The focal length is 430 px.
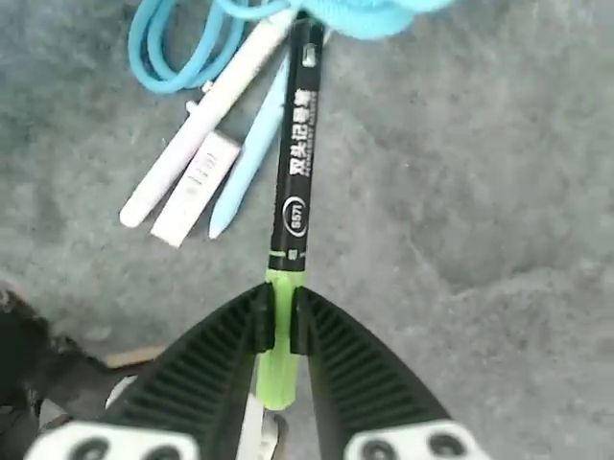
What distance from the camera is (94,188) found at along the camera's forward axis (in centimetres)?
21.7

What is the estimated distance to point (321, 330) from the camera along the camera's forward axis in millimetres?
112

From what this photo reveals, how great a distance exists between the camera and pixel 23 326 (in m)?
0.23

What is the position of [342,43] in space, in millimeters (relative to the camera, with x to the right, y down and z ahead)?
(12, -86, 200)

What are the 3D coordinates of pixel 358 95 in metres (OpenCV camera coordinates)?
(0.020, -0.065, 0.208)

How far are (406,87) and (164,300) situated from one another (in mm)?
169

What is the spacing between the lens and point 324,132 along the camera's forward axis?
21.2cm

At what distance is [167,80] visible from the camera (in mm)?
199

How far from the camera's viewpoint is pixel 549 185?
0.23 meters

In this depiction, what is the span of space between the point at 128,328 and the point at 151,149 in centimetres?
10.2

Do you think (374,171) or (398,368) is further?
(374,171)

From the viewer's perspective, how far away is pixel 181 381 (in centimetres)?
9.0

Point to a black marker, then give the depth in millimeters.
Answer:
(295, 144), 136 millimeters

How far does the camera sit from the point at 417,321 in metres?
0.25

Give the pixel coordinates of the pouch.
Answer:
[374, 12]

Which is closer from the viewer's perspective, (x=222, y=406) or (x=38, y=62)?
(x=222, y=406)

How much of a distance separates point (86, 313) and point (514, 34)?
0.855 feet

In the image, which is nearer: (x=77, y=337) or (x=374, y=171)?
(x=374, y=171)

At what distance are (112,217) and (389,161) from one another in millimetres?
144
